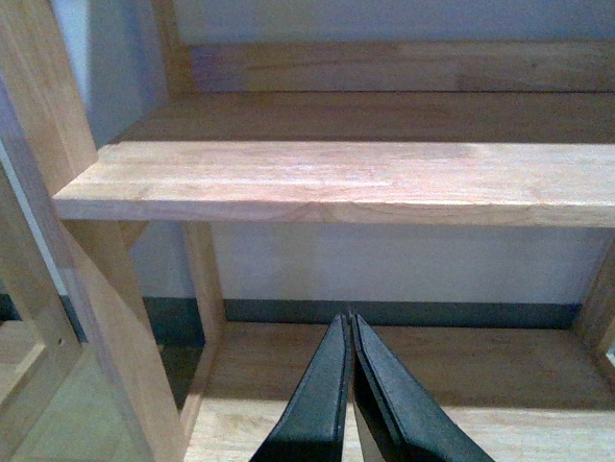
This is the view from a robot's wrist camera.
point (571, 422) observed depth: 0.571 meters
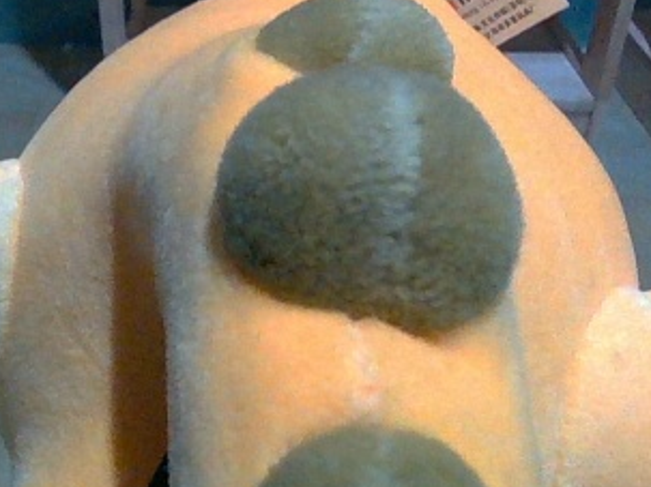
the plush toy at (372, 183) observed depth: 0.064 meters
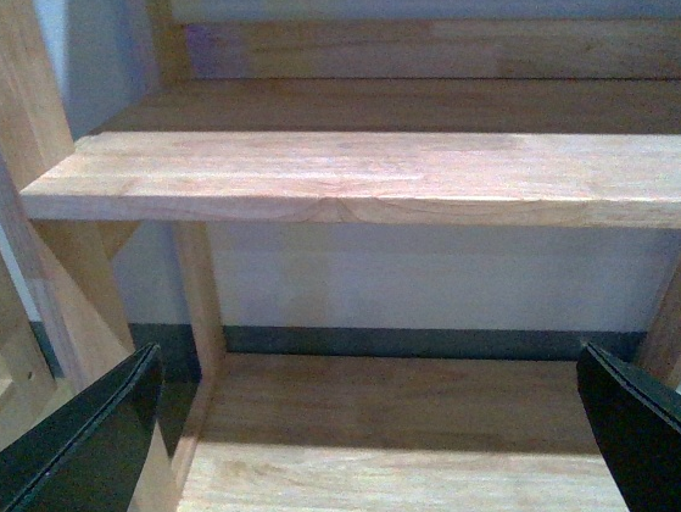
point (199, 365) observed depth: 0.726 meters
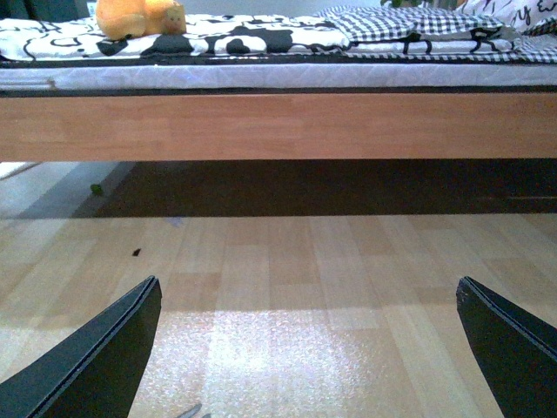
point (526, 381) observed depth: 0.076 meters
